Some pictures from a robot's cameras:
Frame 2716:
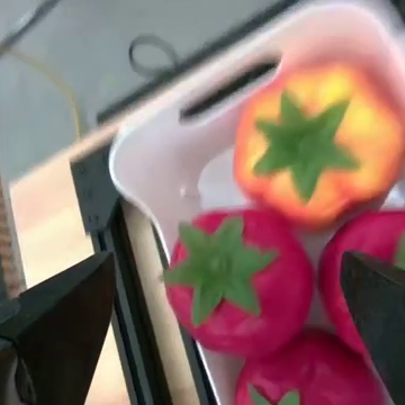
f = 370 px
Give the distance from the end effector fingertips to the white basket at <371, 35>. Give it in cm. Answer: Distance from the claw tips to the white basket at <371, 35> is estimated at 11.0 cm.
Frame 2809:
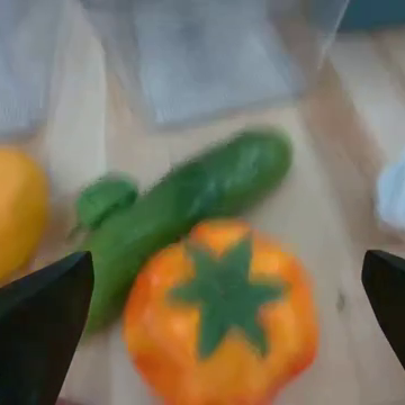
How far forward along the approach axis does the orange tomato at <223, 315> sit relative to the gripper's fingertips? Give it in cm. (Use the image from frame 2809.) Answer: The gripper's remaining advance to be level with the orange tomato at <223, 315> is 1.4 cm.
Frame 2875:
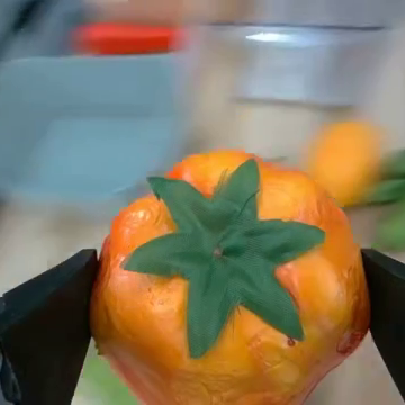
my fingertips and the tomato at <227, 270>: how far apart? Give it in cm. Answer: From the fingertips, the distance to the tomato at <227, 270> comes to 2.8 cm.
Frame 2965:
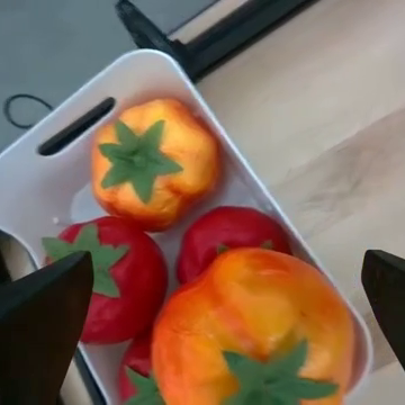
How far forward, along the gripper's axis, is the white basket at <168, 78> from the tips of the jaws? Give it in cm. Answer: The approach depth from the fingertips to the white basket at <168, 78> is about 11.6 cm.
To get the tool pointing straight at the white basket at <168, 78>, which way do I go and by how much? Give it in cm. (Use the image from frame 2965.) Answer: To face the white basket at <168, 78> head-on, the hand should translate 2.5 cm left and 5.3 cm up.
